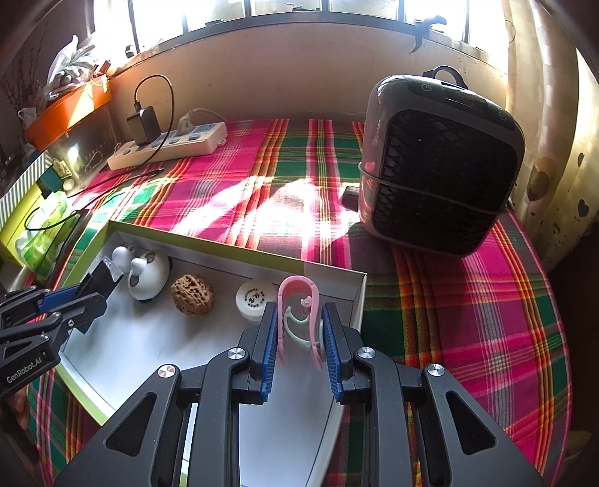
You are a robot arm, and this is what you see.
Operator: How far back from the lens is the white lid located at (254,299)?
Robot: 13.6 centimeters
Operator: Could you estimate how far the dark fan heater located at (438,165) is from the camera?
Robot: 11.4 centimeters
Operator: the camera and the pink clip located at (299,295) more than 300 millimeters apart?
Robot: No
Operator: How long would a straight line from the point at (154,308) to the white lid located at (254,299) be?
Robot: 9.0 centimeters
